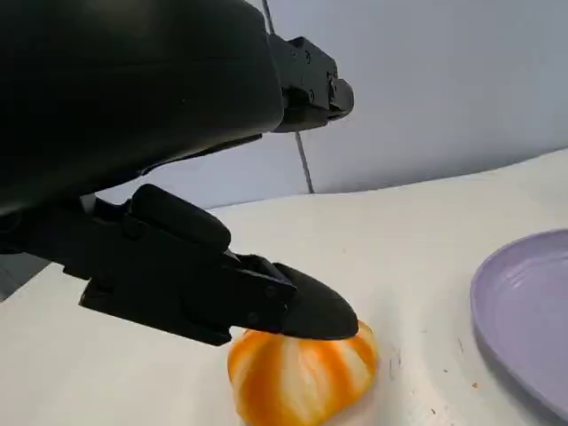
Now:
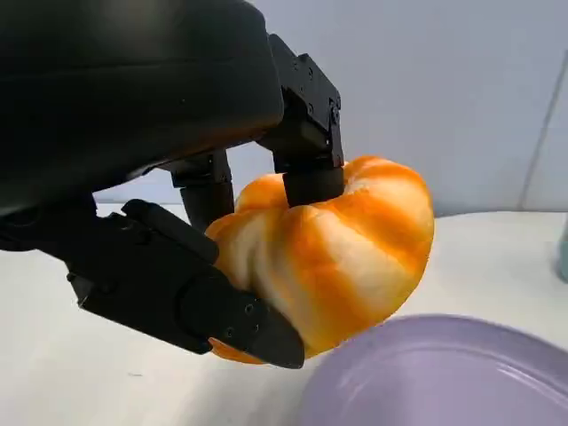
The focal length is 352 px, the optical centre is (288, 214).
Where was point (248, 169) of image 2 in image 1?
[335, 158]
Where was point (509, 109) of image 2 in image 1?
out of view
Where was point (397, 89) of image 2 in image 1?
[465, 56]
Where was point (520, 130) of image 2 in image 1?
out of view
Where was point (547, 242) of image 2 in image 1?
out of view
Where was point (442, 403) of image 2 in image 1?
out of view
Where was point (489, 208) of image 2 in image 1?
out of view
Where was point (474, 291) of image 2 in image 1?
out of view
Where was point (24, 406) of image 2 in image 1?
hidden
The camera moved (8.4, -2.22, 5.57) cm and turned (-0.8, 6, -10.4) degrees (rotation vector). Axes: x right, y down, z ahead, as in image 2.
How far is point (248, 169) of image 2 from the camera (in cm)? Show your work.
In image 1: (335, 158)
Lens distortion: small
Without the rotation = (335, 158) rotated by (0.8, -6, 10.4) degrees = (308, 160)
Disparity in x = 308 − 248 = 60 px
Pixels from centre = 308 − 288 = 20 px
Depth = (focal length × move right − pixels from centre × move ahead) / disparity = (352 × 8.4 − 20 × 5.57) / 60 = (2956.8 − 111.4) / 60 = 2845.4 / 60 = 47.4 cm
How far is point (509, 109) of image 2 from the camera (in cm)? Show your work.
In image 1: out of view, so can't triangulate
Depth ≈ 39.2 cm
